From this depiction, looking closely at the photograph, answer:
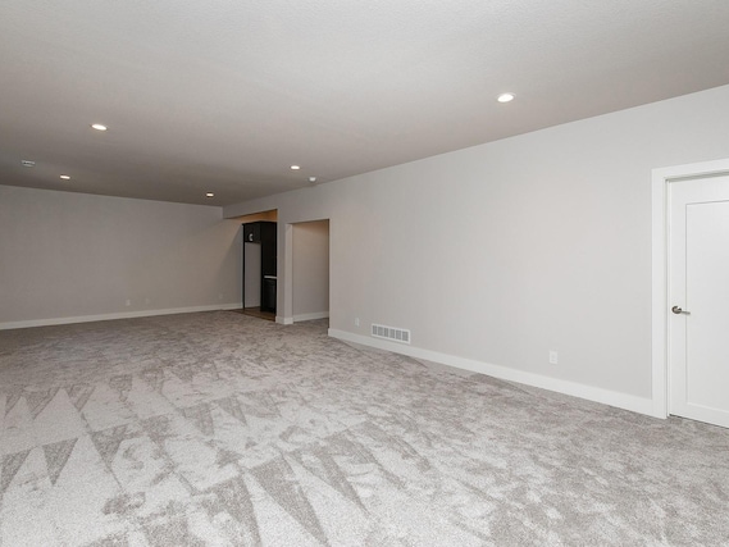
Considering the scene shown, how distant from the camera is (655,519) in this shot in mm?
1959

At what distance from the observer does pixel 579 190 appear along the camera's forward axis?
3749 millimetres

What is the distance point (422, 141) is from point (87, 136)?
360 centimetres

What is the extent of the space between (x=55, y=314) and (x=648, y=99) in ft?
32.0

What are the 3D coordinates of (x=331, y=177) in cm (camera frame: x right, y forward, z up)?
(-53, 625, 153)

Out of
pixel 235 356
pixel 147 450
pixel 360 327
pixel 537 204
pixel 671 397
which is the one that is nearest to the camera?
pixel 147 450

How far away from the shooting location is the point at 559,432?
2956 mm

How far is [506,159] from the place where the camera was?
429cm

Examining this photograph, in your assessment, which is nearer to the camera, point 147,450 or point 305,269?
point 147,450

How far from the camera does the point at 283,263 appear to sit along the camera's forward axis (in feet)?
25.7

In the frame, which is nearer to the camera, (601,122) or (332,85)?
(332,85)

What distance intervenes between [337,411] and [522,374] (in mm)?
2082

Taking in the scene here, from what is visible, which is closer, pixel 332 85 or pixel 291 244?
pixel 332 85

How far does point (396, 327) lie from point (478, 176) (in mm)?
2324

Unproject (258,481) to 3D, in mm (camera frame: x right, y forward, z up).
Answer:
(-612, 2259, -1195)

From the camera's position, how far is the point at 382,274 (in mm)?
5774

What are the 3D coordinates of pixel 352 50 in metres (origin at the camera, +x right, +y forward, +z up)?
(-0.07, 2.47, 1.40)

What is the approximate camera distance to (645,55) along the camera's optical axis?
2.53 m

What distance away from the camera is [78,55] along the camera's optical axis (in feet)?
8.33

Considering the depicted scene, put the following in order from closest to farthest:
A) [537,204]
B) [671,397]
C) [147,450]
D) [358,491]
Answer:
[358,491] < [147,450] < [671,397] < [537,204]

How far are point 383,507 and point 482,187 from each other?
3.55 metres

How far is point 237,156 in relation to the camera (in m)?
5.02

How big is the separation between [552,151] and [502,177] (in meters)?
0.56
